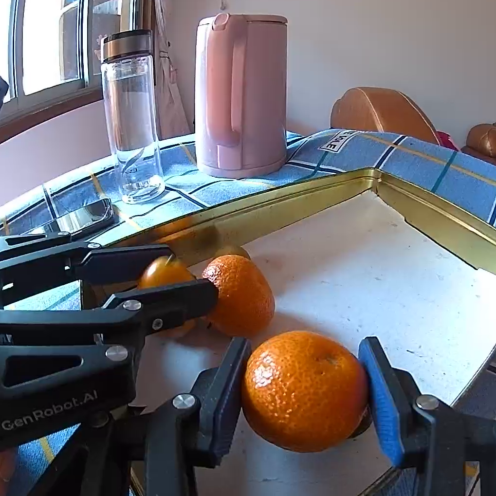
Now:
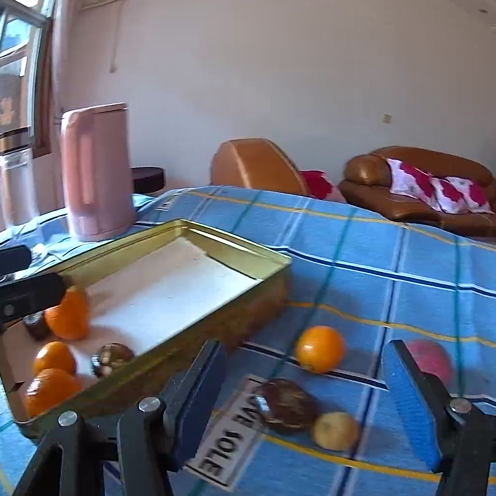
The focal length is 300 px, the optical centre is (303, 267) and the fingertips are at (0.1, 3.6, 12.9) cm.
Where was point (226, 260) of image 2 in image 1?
[435, 235]
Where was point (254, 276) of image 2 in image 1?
[477, 266]
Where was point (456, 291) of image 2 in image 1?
out of view
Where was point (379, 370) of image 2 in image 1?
out of view
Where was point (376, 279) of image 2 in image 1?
out of view
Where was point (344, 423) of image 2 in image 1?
out of view
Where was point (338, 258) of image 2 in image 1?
out of view
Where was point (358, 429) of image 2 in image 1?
out of view
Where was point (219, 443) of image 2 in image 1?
out of view
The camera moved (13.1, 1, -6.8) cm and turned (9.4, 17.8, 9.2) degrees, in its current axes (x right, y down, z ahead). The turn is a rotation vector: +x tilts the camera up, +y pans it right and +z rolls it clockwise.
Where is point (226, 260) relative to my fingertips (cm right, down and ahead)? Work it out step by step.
Match in image 1: (435, 235)
Lens distortion: too large to triangulate
Depth by eye ≈ 35.9 cm
Right of the camera ≈ -9.4 cm
Down from the camera ≈ -0.8 cm
From the fingertips = (right, down, depth) − fingertips = (-9.4, -0.8, 35.9) − (0.1, 3.6, 12.9) = (-9.5, -4.4, 23.0) cm
Between the fingers? no
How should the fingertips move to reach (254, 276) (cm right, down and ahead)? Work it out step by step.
Match in image 1: (477, 266)
Lens distortion: too large to triangulate
Depth by eye ≈ 33.9 cm
Right of the camera = (x − centre x) × depth ÷ focal length = (254 − 303) × 33.9 ÷ 300 = -5.5 cm
Down from the camera = (y − centre y) × depth ÷ focal length = (276 − 267) × 33.9 ÷ 300 = 1.0 cm
From the fingertips = (right, down, depth) − fingertips = (-5.5, 1.0, 33.9) − (0.1, 3.6, 12.9) = (-5.6, -2.6, 21.0) cm
Between the fingers? no
